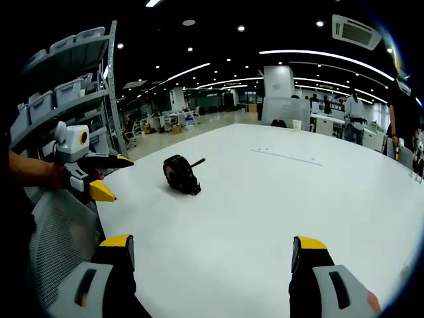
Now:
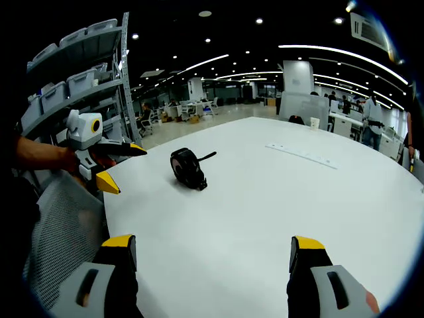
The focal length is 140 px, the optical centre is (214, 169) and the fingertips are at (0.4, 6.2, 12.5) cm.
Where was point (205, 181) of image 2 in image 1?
[199, 186]
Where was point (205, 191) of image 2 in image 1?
[199, 195]
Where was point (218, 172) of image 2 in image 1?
[210, 177]
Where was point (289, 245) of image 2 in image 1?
[290, 245]
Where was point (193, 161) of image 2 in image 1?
[186, 167]
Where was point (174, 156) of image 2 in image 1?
[167, 163]
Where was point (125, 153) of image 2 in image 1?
[112, 165]
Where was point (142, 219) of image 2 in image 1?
[140, 225]
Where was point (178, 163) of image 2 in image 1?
[172, 169]
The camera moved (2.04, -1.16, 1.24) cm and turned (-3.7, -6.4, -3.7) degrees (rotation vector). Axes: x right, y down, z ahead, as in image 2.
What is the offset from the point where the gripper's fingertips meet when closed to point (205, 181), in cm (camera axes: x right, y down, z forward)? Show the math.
Same point in image 1: (199, 186)
Lens distortion: small
With the camera's turn undone = (199, 186) rotated by (3.7, 6.4, 3.7) degrees = (214, 176)
Parallax in x = 214 - 205 = 9 px, too small to triangulate
Depth by eye: about 33.1 cm
Right of the camera: about -2.1 cm
Down from the camera: about 3.0 cm
Offset = (right, down, depth) - fingertips = (-2.1, 3.0, 33.1) - (0.4, 6.2, 12.5) = (-2.5, -3.2, 20.6) cm
Between the fingers? no
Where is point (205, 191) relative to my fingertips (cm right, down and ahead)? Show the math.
Same point in image 1: (199, 195)
Lens distortion: small
With the camera's turn undone = (199, 195) rotated by (3.7, 6.4, 3.7) degrees = (213, 185)
Parallax in x = 213 - 205 = 8 px, too small to triangulate
Depth by eye: about 32.2 cm
Right of the camera = (x - centre x) * depth / focal length = (205 - 214) * 32.2 / 140 = -2.1 cm
Down from the camera = (y - centre y) * depth / focal length = (191 - 169) * 32.2 / 140 = 5.1 cm
Offset = (right, down, depth) - fingertips = (-2.1, 5.1, 32.2) - (0.4, 6.2, 12.5) = (-2.5, -1.1, 19.7) cm
Between the fingers? no
